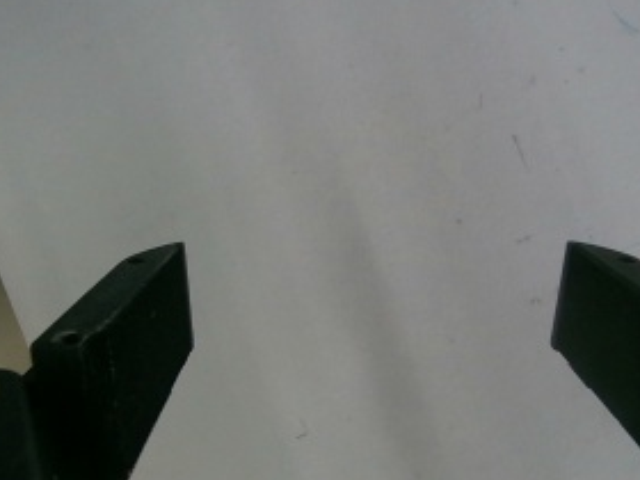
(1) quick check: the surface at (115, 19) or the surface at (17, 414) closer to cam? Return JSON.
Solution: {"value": "surface at (17, 414)"}
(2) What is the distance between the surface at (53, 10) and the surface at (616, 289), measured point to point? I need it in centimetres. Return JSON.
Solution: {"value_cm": 24.7}
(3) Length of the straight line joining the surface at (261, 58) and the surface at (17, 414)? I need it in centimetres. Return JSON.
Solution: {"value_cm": 19.0}
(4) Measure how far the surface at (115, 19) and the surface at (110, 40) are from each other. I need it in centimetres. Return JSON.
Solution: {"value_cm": 1.0}
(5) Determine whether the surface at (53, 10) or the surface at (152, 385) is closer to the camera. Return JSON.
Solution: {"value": "surface at (152, 385)"}
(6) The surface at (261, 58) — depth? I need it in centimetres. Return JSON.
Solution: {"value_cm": 22.0}
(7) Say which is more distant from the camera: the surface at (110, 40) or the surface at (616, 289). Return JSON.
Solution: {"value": "surface at (110, 40)"}
